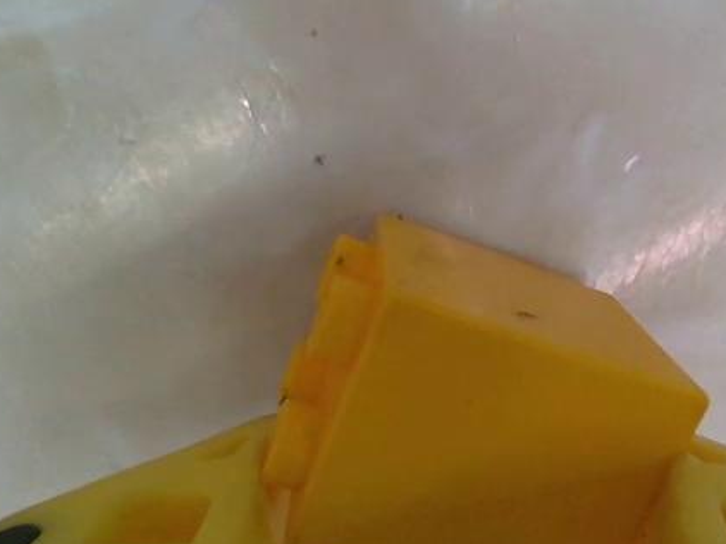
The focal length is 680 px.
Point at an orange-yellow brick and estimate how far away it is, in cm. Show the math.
Position in the image: (482, 420)
Edge pixels: (291, 365), (656, 489)
Size in pixels = √((656 − 291)² + (489 − 365)²) = 385 px
Real size ≈ 4.3 cm
Depth = focal length × real size / size in pixels = 680 × 4.3 / 385 = 7.6 cm
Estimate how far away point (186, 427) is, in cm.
10.5
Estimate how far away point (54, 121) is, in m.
0.091
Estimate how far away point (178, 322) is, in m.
0.101
